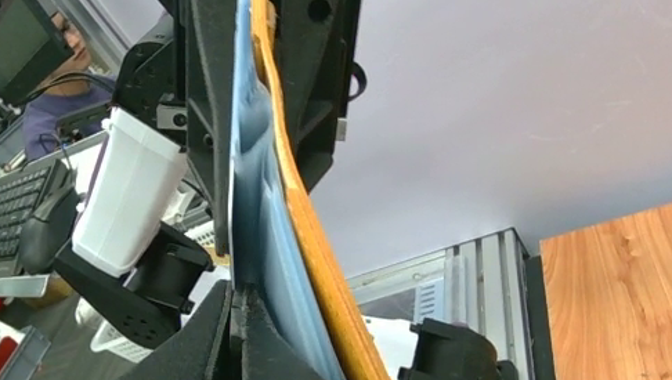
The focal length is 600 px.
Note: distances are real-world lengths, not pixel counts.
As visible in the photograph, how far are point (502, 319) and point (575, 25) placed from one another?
0.311 m

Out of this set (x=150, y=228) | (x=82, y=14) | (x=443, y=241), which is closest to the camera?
(x=150, y=228)

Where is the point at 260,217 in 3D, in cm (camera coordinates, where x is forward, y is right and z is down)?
(13.3, -1.7, 0.6)

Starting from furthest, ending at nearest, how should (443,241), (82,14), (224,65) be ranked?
(443,241) → (82,14) → (224,65)

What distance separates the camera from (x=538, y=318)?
660 mm

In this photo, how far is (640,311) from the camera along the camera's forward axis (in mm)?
592

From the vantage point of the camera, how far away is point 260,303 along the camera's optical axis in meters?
0.123

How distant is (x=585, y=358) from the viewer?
1.907 ft

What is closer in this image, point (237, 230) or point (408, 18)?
point (237, 230)

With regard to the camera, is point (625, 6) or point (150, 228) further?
point (625, 6)

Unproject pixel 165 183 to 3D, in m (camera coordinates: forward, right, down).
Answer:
(0.402, -0.119, -0.005)

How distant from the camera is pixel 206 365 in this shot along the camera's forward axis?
0.287 ft

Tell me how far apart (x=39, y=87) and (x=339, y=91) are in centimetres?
55.8

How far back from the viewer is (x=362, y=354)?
0.355 feet

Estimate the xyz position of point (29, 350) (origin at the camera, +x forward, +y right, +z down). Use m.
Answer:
(3.308, -1.826, 0.958)

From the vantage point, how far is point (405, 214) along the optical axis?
794 mm

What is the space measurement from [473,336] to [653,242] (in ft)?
0.896

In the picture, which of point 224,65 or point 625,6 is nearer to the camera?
point 224,65

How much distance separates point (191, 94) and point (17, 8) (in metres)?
0.418

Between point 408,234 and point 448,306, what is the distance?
12.2 cm

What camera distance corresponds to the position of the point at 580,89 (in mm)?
661

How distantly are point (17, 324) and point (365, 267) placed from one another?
3998 millimetres

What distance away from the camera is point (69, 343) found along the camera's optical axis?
3295 millimetres
